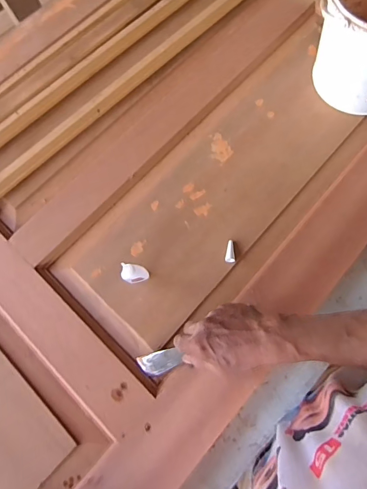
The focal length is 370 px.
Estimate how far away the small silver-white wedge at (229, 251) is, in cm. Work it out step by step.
Edge pixels: (231, 239), (231, 264)
Physical size: about 3.9 cm
Apparent size = 264 - 239 = 25 px
Distance = focal length * physical size / apparent size = 370 * 3.9 / 25 = 57.7 cm
